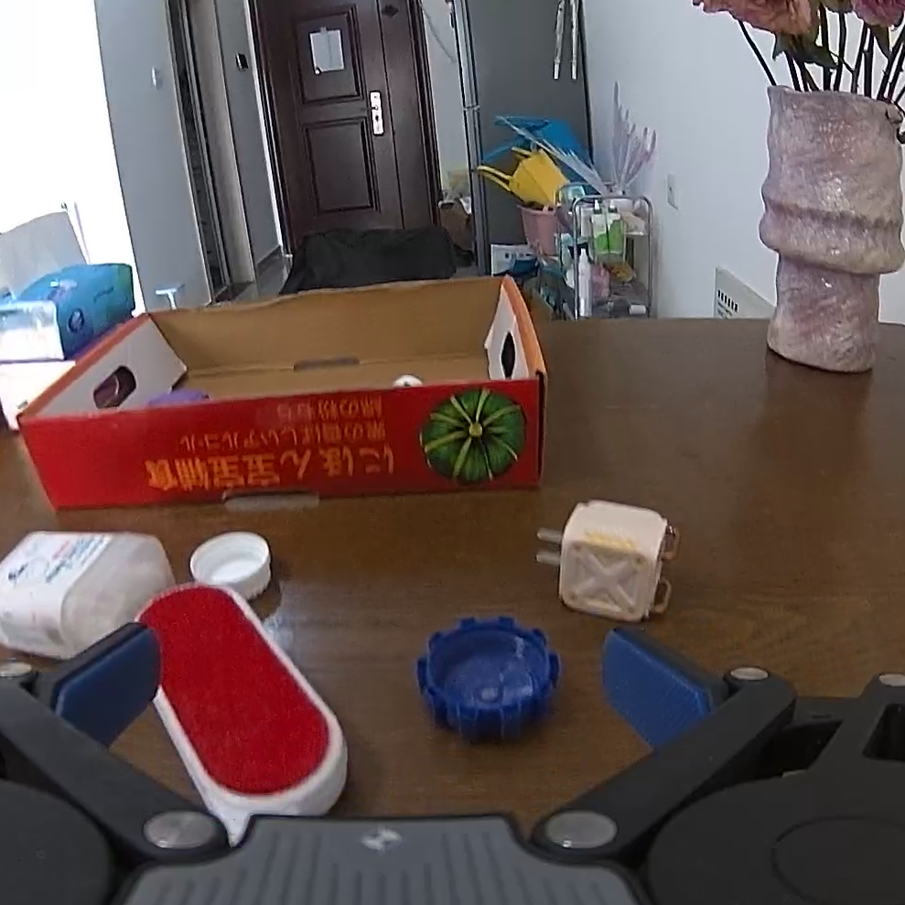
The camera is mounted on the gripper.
> If you counted objects on each side of the photo's vertical midline, which side's count, left or right, would include the white lid?
(A) right (B) left
B
> Suppose the white lid is dragged straight away from the white plug adapter. Which way does it move in the camera's view, left or right?
(A) left (B) right
A
